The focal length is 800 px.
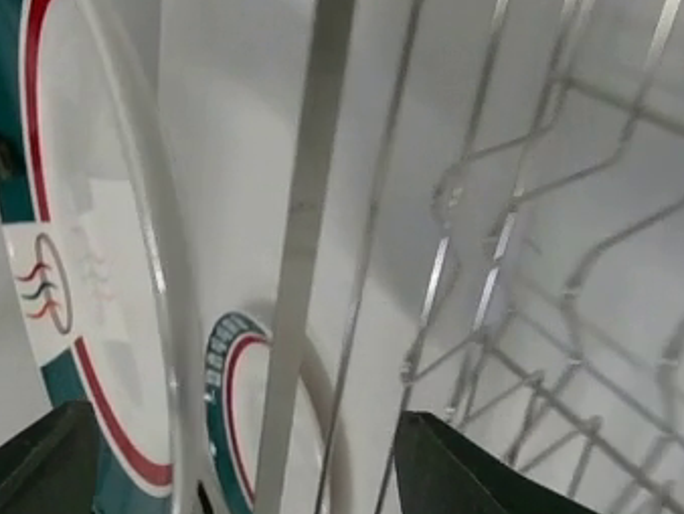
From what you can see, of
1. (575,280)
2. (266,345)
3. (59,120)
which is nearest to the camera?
(59,120)

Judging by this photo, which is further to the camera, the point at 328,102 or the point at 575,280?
the point at 575,280

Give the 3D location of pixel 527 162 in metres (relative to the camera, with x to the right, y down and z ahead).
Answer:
(0.073, -0.037, 0.333)

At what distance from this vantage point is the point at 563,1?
313mm

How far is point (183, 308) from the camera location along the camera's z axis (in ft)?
0.542

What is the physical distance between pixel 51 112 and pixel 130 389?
4.00 inches

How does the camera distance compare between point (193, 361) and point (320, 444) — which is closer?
point (193, 361)

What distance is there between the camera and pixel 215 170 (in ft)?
2.035

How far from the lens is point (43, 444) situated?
0.373 feet

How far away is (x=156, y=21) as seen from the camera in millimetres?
802

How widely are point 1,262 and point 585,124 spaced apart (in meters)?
0.711

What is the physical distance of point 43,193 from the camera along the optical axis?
0.295 meters

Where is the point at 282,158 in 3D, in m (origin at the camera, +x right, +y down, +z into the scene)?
(-0.039, -0.062, 0.516)

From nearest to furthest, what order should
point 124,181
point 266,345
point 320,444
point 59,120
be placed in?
point 124,181 → point 59,120 → point 320,444 → point 266,345

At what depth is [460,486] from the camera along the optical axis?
10.2 centimetres

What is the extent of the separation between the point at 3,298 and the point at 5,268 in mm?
41

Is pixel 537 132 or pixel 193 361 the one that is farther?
pixel 537 132

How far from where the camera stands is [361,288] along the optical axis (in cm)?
44.6

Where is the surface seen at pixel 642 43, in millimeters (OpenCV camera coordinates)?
(100, -71, 285)

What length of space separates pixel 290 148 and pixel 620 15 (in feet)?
0.818

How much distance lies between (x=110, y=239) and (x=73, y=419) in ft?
0.484

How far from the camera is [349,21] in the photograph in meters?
0.250
